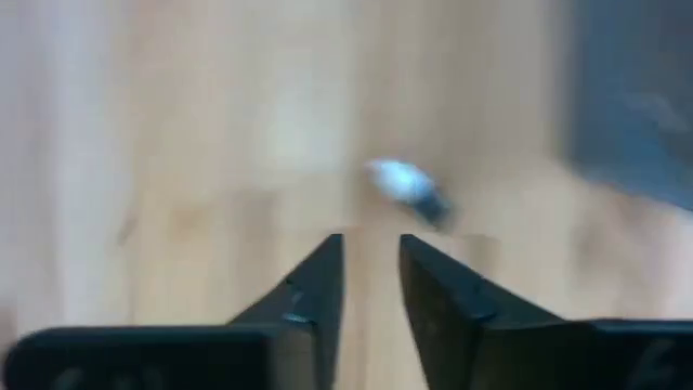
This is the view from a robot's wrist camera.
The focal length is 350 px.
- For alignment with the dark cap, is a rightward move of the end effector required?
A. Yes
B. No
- A. Yes
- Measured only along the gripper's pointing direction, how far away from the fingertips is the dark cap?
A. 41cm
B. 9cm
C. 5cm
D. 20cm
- B. 9cm
